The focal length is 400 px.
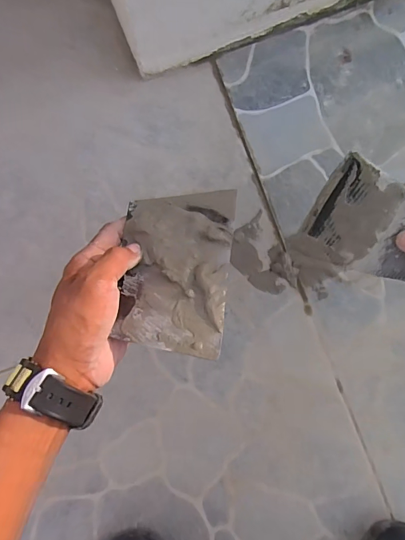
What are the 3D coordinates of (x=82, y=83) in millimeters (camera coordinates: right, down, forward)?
(-134, -208, 436)

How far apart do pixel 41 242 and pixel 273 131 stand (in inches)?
11.41

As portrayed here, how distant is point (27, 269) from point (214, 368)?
0.773 ft

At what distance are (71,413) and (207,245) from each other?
0.15 m

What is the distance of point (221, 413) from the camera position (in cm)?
43.3

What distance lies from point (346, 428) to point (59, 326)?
0.33m

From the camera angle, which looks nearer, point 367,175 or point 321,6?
point 367,175

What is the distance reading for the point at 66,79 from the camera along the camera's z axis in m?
0.43

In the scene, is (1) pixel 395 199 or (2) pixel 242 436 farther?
(2) pixel 242 436

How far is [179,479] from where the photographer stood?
0.42 m

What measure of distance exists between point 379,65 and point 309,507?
0.49 meters

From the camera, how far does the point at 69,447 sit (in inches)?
16.35

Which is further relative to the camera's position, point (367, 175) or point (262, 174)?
point (262, 174)

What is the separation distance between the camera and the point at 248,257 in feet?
1.45

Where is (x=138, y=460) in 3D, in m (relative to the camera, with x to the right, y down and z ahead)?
(-0.068, 0.202, 0.423)

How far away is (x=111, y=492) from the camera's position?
0.42 m

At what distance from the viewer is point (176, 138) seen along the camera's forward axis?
0.44 m

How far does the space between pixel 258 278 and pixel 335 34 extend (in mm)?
292

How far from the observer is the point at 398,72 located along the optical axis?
17.62 inches

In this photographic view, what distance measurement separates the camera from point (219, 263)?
1.002 ft

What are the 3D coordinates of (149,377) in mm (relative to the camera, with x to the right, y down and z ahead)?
(-57, 116, 427)
